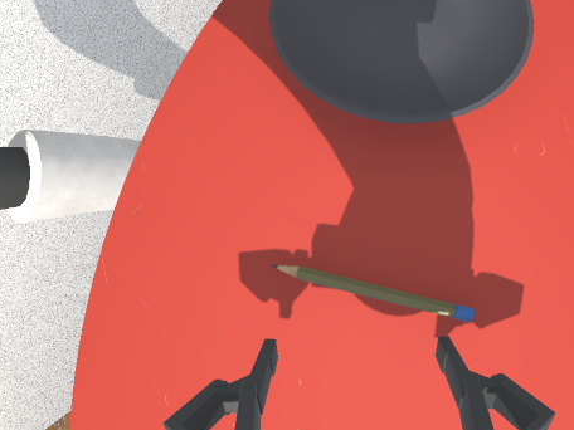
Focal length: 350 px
how do i move the hand so it points straight at the bowl at column 403, row 37, left/right and up/down
Use inches. Round it. Spell it out.
Right: one inch / up: seven inches.
How far forward must the end effector still travel before its fingertips draw even with the spot at column 205, row 63 in inches? Round it. Spell it out.
Three inches.
Compute the distance along the gripper's forward axis from the finger tips to the spot at column 340, row 332. Use inches. Round it. Spell it out.
One inch.
What direction, left or right, puts the gripper in line with the pencil at column 379, row 292?
Right.
So is the spot at column 205, row 63 left of the fingers, or right of them?
Left.
What distance is the spot at column 399, row 132 from the robot's fingertips in inches? Round it. Spell it out.
Five inches.
How far is the pencil at column 379, row 292 displaced vertically from the end effector's aim, in the end effector frame in inches? Round it. Spell it out.
Up: one inch.
